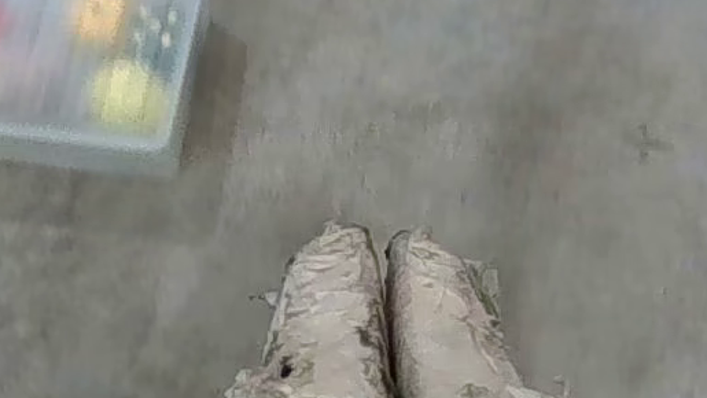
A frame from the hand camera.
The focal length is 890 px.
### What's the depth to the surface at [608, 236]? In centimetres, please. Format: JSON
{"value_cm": 69.2}

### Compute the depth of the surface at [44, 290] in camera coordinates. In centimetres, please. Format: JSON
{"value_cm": 67.4}

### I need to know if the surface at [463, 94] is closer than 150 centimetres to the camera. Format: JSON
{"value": true}

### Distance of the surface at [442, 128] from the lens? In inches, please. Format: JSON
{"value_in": 28.7}

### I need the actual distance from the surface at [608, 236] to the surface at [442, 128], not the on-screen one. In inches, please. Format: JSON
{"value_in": 6.1}

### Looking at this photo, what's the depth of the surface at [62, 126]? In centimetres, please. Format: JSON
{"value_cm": 67.7}

